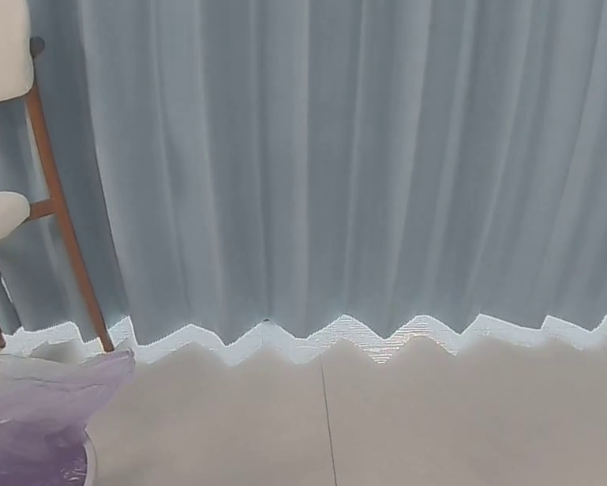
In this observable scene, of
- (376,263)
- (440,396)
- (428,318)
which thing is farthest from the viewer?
(428,318)

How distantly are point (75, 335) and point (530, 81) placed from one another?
1233mm

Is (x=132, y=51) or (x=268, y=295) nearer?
(x=132, y=51)

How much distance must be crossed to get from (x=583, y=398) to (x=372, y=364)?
0.504m

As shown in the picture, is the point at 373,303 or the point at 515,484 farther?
the point at 373,303

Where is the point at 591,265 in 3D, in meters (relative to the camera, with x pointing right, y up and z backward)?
(0.735, -0.031, -0.910)

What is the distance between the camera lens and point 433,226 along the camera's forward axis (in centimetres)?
87.9

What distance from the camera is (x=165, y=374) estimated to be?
0.877m

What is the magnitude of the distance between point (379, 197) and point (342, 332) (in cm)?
36.5

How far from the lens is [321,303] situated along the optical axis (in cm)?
94.6

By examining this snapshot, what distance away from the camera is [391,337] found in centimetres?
99.4

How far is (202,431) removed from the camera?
72.2 cm

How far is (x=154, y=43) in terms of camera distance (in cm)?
77.7

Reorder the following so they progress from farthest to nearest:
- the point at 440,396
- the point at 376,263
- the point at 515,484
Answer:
the point at 376,263 → the point at 440,396 → the point at 515,484

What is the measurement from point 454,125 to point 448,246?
277mm

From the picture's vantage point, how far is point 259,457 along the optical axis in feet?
2.165

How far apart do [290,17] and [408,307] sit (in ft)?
2.180

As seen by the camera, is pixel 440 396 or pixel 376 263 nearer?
pixel 440 396

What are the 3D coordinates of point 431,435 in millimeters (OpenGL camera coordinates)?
(244, -359, -697)

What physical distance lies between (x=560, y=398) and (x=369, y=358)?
0.452 metres

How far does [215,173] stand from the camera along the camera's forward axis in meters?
0.794

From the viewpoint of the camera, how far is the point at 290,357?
0.932m

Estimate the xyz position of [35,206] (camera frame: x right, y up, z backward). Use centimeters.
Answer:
(-53.5, 9.1, -75.4)
